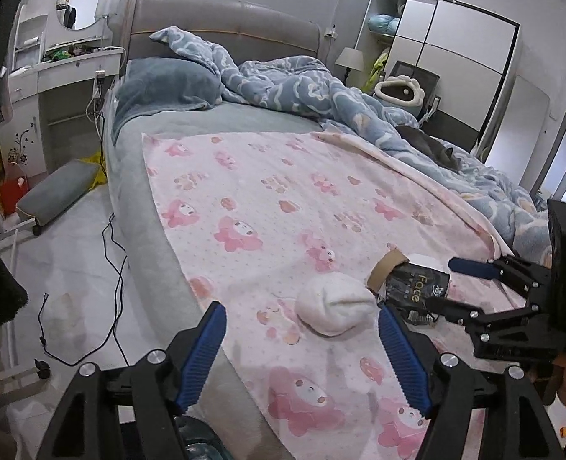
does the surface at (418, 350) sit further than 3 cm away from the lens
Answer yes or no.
yes
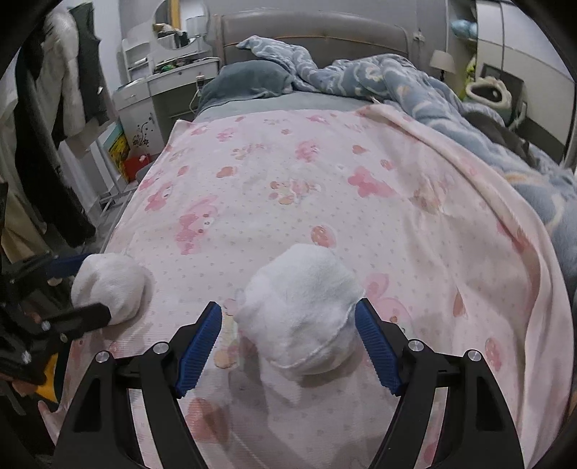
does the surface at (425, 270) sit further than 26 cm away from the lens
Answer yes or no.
no
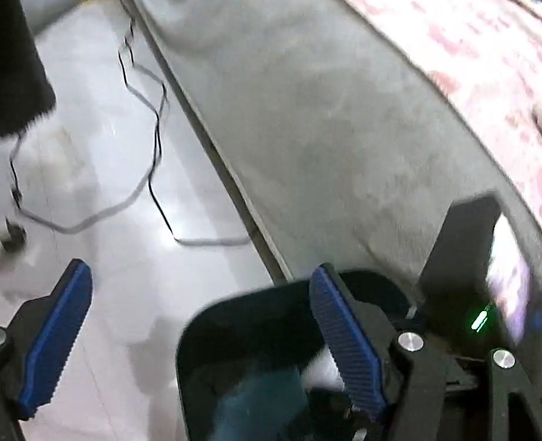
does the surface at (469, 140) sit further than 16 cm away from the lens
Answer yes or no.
yes
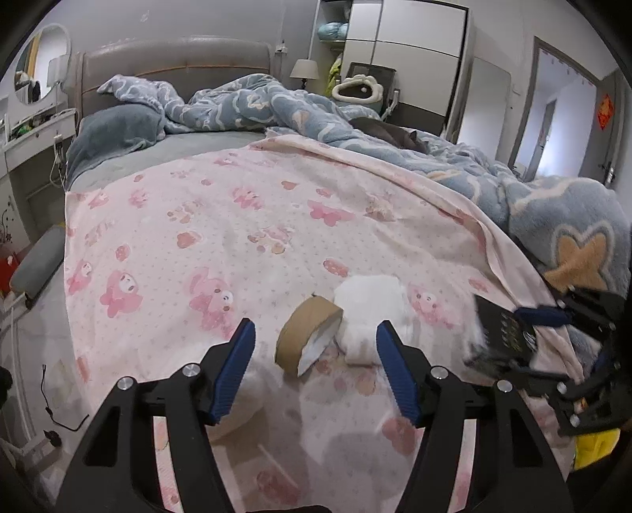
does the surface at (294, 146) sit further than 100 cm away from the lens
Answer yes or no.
no
